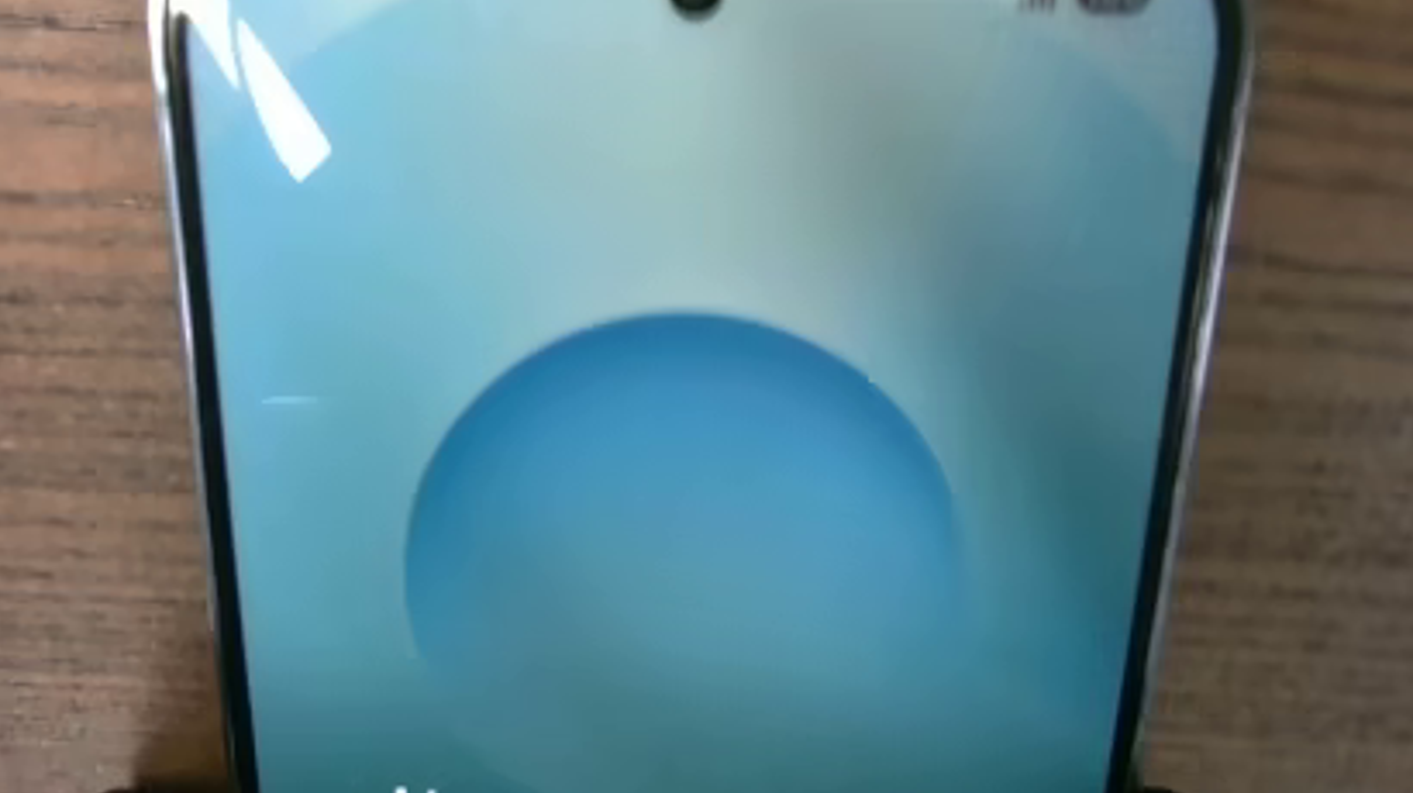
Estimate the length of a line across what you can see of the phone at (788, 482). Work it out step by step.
True span ≈ 7.2 cm
Edge pixels: (201, 482), (1180, 482)
Span in pixels = 1180 - 201 = 979 px
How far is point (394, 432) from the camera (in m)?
0.080
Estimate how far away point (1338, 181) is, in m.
0.083
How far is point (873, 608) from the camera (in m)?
0.083
